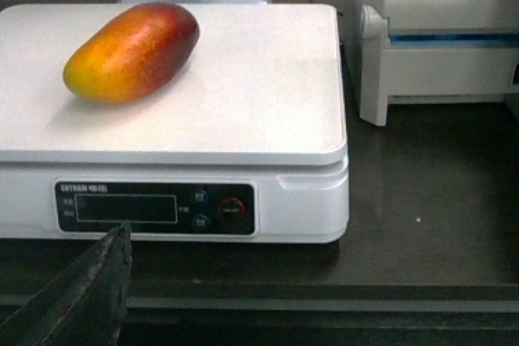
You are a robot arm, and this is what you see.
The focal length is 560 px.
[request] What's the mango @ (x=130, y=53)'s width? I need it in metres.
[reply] approximately 0.059 m
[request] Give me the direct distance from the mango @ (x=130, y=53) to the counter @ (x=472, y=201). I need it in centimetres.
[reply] approximately 28.9 cm
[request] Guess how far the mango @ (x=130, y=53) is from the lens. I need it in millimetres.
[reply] approximately 389 mm
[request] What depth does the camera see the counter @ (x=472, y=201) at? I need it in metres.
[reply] approximately 0.454 m
